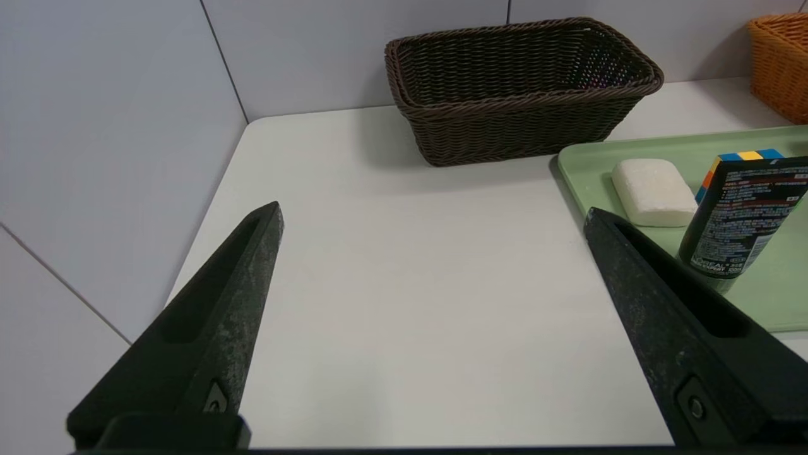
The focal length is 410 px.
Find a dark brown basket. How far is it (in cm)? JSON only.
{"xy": [548, 103], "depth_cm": 42.1}
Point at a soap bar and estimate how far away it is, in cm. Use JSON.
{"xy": [652, 188], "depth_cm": 41.0}
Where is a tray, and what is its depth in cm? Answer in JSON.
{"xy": [767, 292], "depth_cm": 34.4}
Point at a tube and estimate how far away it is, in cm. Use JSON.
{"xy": [759, 187], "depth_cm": 28.9}
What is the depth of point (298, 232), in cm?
45.0
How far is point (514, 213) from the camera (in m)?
0.44
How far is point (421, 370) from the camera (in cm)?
32.3
